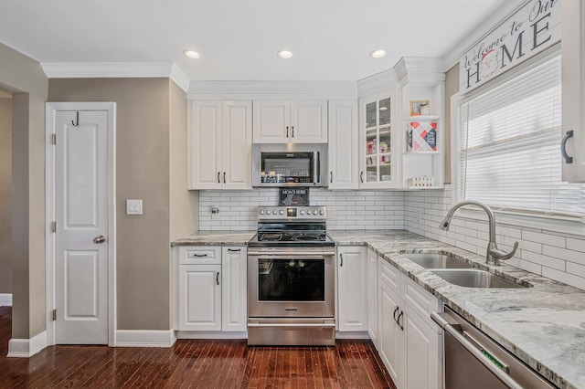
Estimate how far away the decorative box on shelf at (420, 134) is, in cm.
253.1
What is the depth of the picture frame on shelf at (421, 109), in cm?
260.0
